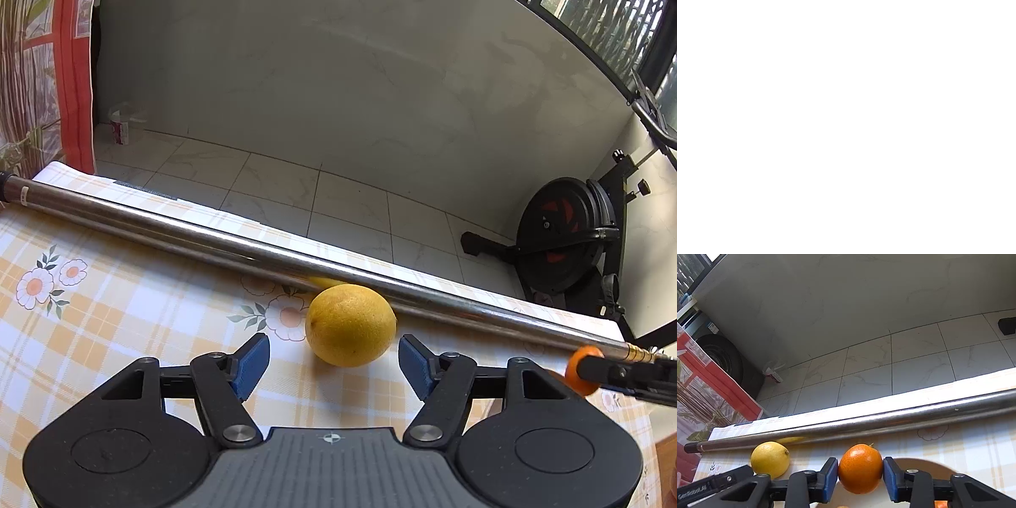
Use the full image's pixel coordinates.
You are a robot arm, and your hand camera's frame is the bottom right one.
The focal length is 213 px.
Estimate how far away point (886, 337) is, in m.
1.250
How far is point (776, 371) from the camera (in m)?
1.493
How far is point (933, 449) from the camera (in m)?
0.226
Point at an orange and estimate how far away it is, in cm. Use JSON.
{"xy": [859, 468], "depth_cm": 12.5}
